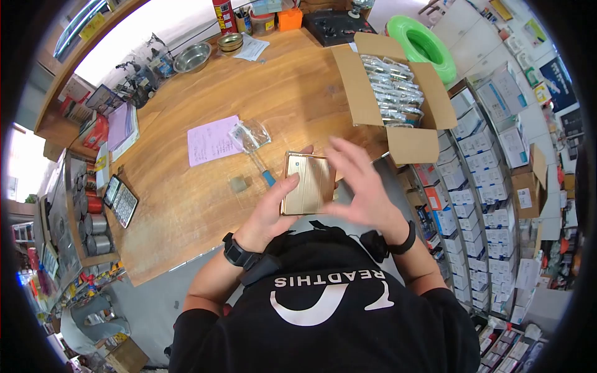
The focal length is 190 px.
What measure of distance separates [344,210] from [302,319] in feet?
0.50

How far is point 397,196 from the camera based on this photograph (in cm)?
137.0

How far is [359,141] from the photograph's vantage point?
1.933 feet

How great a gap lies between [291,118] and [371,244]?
0.45 metres

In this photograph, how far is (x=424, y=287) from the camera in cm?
25.1

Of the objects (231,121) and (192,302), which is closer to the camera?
(192,302)

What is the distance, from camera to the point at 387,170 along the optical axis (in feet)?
4.37

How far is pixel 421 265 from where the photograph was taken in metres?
0.28

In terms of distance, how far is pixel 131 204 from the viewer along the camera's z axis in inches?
19.13

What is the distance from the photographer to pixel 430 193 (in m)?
1.03

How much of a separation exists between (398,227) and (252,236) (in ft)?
0.74

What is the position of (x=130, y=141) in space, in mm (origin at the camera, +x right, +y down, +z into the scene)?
(-676, -184, 515)

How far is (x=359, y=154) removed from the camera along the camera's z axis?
25.0 centimetres

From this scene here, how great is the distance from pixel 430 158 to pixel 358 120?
275mm

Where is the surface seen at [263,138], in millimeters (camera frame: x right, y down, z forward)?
(-113, -147, 552)

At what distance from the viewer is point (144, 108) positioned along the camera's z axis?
541mm

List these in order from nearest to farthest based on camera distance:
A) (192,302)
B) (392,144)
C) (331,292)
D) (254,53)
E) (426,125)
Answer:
(331,292), (192,302), (392,144), (426,125), (254,53)

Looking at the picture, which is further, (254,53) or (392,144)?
(254,53)

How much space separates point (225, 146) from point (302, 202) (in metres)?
0.40

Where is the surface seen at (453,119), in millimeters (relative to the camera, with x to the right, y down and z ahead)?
(537, -243, 480)

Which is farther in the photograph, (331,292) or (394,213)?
(394,213)

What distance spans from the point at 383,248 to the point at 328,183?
0.15 meters

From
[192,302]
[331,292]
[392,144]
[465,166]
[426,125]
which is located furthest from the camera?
[465,166]
